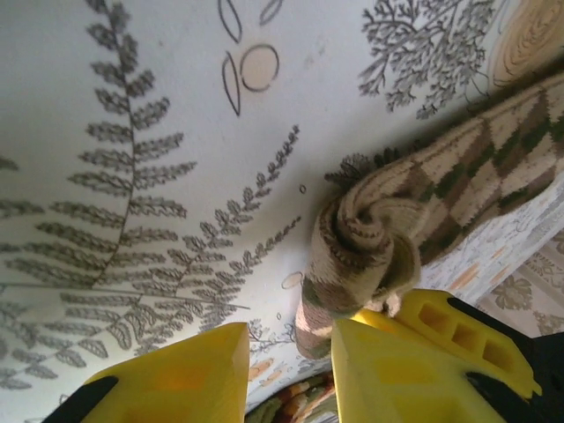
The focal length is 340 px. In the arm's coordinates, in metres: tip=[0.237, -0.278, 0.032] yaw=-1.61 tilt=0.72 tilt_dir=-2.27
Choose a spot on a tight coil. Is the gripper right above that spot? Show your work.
Tight coil: at (359, 242)
Going straight down, the gripper lands at: (257, 290)
Offset right in the picture ≈ 0.020 m
Offset up in the picture ≈ 0.027 m
Picture right, in the arm's axes = (cos(yaw), sin(yaw)) = (cos(-1.61), sin(-1.61)) = (-0.039, -0.999)
Picture up, in the arm's axes = (-sin(yaw), cos(yaw)) = (0.999, -0.039)
Move = offset right × picture right + offset up × picture up = 0.020 × (-0.039, -0.999) + 0.027 × (0.999, -0.039) = (0.026, -0.021) m
New position = tip + move = (0.237, -0.278) + (0.026, -0.021) = (0.263, -0.299) m
Distance to move = √(0.026² + (-0.021)²) = 0.033 m
Lined up (within 0.02 m)? 0.033 ≥ 0.02, so no
